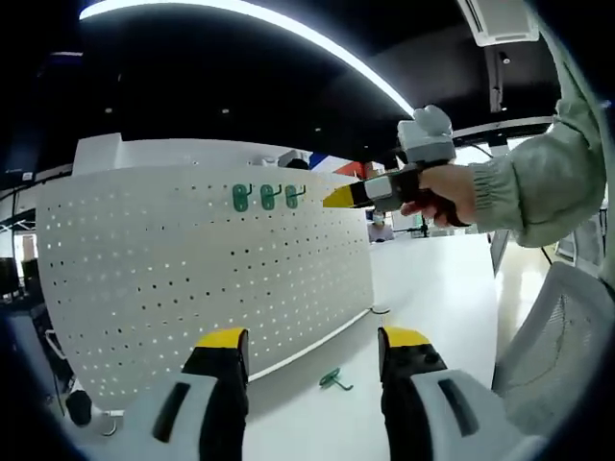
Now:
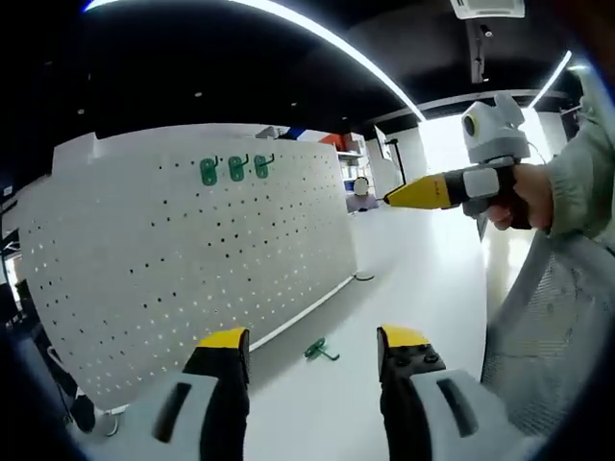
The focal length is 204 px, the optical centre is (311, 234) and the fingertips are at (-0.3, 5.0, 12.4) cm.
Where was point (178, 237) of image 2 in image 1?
[205, 259]
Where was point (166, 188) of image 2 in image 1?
[197, 208]
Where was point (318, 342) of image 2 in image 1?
[333, 371]
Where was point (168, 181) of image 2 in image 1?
[199, 202]
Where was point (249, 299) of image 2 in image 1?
[269, 326]
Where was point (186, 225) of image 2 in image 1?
[214, 247]
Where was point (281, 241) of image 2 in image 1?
[304, 271]
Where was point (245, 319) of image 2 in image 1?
[263, 343]
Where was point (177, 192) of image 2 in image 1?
[207, 213]
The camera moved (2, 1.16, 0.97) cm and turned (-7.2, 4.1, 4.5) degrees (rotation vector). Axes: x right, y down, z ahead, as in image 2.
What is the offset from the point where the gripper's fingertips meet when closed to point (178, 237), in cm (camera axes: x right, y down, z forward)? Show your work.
Same point in image 1: (205, 259)
Lens distortion: too large to triangulate
Estimated depth ~ 24.3 cm
Right of the camera ~ -18.8 cm
Down from the camera ~ 0.4 cm
Offset = (right, down, depth) - fingertips = (-18.8, 0.4, 24.3) - (-0.3, 5.0, 12.4) = (-18.5, -4.6, 11.9) cm
Would the fingertips close on that exact spot? no
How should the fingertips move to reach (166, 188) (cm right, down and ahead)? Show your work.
Same point in image 1: (197, 208)
Lens distortion: too large to triangulate
Estimated depth ~ 22.8 cm
Right of the camera ~ -20.4 cm
Down from the camera ~ -6.5 cm
Offset = (right, down, depth) - fingertips = (-20.4, -6.5, 22.8) - (-0.3, 5.0, 12.4) = (-20.1, -11.5, 10.4) cm
Would the fingertips close on that exact spot? no
